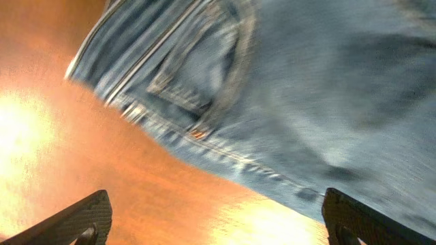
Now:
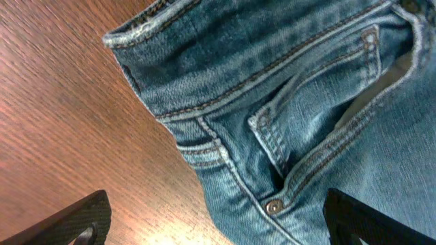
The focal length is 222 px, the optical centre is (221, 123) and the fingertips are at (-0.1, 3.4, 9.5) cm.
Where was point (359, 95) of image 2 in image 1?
[235, 45]
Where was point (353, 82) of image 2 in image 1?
[216, 42]
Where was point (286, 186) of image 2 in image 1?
[202, 119]
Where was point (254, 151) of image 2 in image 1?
[168, 104]
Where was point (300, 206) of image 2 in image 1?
[216, 130]
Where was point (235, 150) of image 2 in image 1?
[149, 105]
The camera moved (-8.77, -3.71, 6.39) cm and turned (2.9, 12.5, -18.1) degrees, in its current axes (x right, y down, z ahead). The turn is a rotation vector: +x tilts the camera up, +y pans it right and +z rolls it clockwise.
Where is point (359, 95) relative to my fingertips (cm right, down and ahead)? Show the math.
Match in image 1: (235, 45)
Lens distortion: small
Without the rotation = (235, 45) rotated by (-2.9, -12.5, 18.1) degrees = (209, 58)
Shift in x = 209 - 359 = -150 px
Pixels from centre = 209 - 221 = -12 px
Depth = (focal length × move right - pixels from centre × move ahead) / shift = (222 × (-8.77) - (-12) × 6.39) / (-150) = (-1946.94 - (-76.68)) / (-150) = -1870.26 / (-150) = 12.5 cm
Right of the camera = (x - centre x) × depth / focal length = (359 - 221) × 12.5 / 222 = 7.8 cm
Down from the camera = (y - centre y) × depth / focal length = (95 - 123) × 12.5 / 222 = -1.6 cm
Offset = (right, down, depth) - fingertips = (7.8, -1.6, 12.5) - (-0.1, 3.4, 9.5) = (7.9, -5.0, 3.0) cm
Between the fingers? no
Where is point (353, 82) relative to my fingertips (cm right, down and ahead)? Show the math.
Match in image 1: (216, 42)
Lens distortion: small
Without the rotation = (216, 42) rotated by (-2.9, -12.5, 18.1) degrees = (192, 48)
Shift in x = 192 - 353 = -161 px
Pixels from centre = 192 - 221 = -29 px
Depth = (focal length × move right - pixels from centre × move ahead) / shift = (222 × (-8.77) - (-29) × 6.39) / (-161) = (-1946.94 - (-185.31)) / (-161) = -1761.63 / (-161) = 10.9 cm
Right of the camera = (x - centre x) × depth / focal length = (353 - 221) × 10.9 / 222 = 6.5 cm
Down from the camera = (y - centre y) × depth / focal length = (82 - 123) × 10.9 / 222 = -2.0 cm
Offset = (right, down, depth) - fingertips = (6.5, -2.0, 10.9) - (-0.1, 3.4, 9.5) = (6.6, -5.4, 1.4) cm
Between the fingers? no
